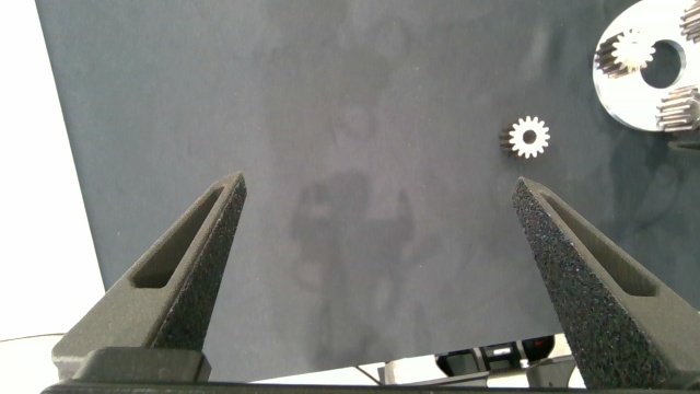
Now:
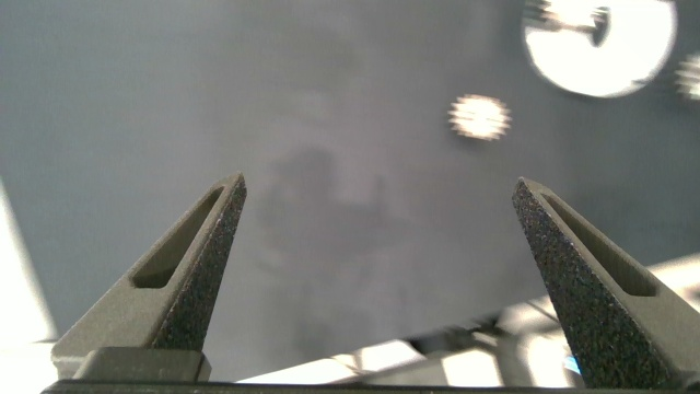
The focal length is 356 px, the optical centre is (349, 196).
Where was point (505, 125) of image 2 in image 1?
[550, 145]
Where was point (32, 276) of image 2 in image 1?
[102, 263]
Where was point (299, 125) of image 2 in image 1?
[347, 138]
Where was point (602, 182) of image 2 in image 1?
[650, 207]
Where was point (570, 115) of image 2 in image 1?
[616, 138]
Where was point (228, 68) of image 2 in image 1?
[286, 84]
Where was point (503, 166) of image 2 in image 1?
[545, 186]
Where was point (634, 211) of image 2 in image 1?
[687, 239]
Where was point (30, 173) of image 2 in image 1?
[109, 171]
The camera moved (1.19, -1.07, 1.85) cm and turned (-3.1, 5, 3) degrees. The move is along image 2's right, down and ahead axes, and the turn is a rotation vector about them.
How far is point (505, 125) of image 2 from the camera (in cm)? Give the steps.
Match in image 1: (550, 145)
Lens distortion: small
With the camera's turn undone = (550, 145) rotated by (3.1, -5, -3) degrees = (509, 118)
Disparity in y = 118 - 125 = -7 px, too small to triangulate
Depth ~ 38.5 cm
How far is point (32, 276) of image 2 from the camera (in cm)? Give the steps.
Match in image 1: (102, 263)
Lens distortion: small
With the camera's turn undone = (102, 263) rotated by (3.1, -5, -3) degrees = (59, 261)
Disparity in x = 59 - 32 = 27 px
Pixels from centre = 59 - 349 = -290 px
Depth = (focal length * move right - pixels from centre * move ahead) / disparity = (356 * 1.19 - (-290) * 1.85) / 27 = (423.64 - (-536.5)) / 27 = 960.14 / 27 = 35.6 cm
